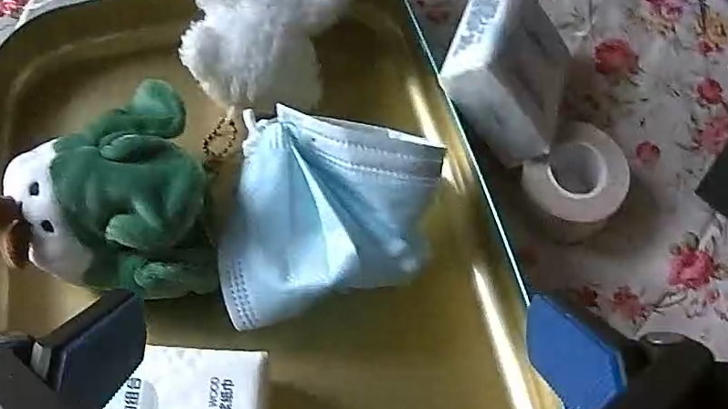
Checking: how far is the brassy metal tray at x=417, y=375 from my camera right now? (in millimetres)
=> I'd say 244 mm.
The pleated blue face mask at x=332, y=198: how wide? (in millimetres)
=> It measures about 75 mm.
For this image, determine the depth of the pleated blue face mask at x=332, y=198. (in millimetres)
=> Close to 243 mm.
